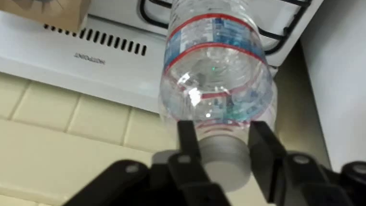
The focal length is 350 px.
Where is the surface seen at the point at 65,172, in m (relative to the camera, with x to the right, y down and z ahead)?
(-0.152, 0.090, 0.445)

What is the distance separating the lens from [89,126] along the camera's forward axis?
1.694 feet

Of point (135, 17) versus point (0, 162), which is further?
point (135, 17)

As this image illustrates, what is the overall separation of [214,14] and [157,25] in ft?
1.176

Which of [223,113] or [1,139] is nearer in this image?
[223,113]

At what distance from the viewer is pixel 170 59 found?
8.00 inches

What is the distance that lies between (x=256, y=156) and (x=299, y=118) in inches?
19.26

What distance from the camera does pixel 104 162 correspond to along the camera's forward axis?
0.467 m

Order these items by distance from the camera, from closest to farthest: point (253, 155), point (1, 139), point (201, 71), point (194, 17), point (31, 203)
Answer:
point (253, 155) → point (201, 71) → point (194, 17) → point (31, 203) → point (1, 139)

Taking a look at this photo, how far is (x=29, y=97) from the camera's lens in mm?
520

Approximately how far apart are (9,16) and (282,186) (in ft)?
1.667

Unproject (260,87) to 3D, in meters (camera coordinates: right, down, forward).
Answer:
(0.040, -0.008, 0.186)

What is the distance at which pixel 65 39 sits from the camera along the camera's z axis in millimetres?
521

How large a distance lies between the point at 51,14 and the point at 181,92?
0.295 metres

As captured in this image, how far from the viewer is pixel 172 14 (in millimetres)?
251

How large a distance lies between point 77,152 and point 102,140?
1.84 inches

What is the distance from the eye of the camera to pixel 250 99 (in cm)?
18.1

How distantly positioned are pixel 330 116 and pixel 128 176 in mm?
510

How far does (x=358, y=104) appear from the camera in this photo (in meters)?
0.502

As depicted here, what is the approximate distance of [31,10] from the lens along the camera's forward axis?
1.365 feet

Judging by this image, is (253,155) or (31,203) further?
(31,203)

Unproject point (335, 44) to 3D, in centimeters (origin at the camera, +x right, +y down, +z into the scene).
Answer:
(23.3, -9.0, 56.6)

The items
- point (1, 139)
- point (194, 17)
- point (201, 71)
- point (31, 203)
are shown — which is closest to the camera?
point (201, 71)
